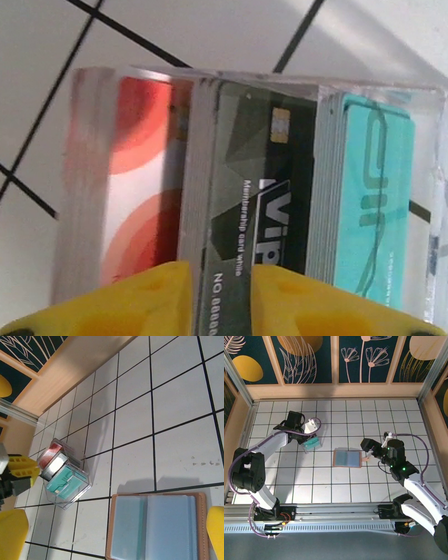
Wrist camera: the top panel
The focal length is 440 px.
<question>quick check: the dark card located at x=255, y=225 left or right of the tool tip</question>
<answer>Right</answer>
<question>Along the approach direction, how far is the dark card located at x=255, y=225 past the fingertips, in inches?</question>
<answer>1.6 inches</answer>
